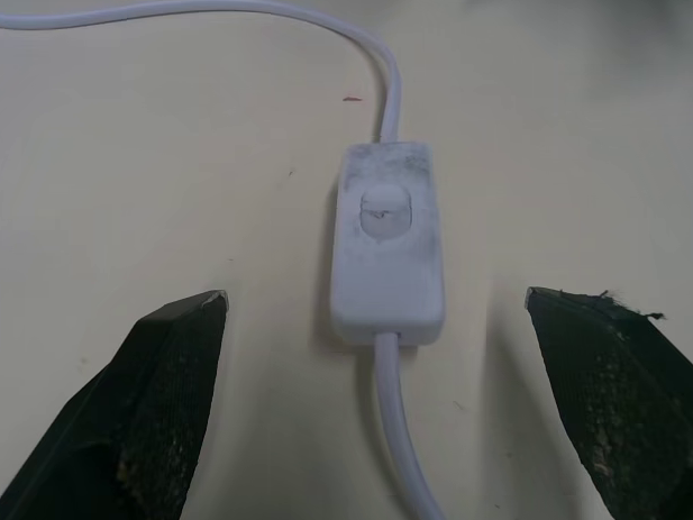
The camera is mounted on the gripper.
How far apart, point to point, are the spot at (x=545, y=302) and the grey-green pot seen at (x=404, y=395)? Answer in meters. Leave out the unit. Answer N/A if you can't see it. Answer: N/A
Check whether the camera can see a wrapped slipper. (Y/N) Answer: N
Need depth of the switch from the camera. Answer in meters. Leave out the unit. Answer N/A if you can't see it. Answer: 0.100
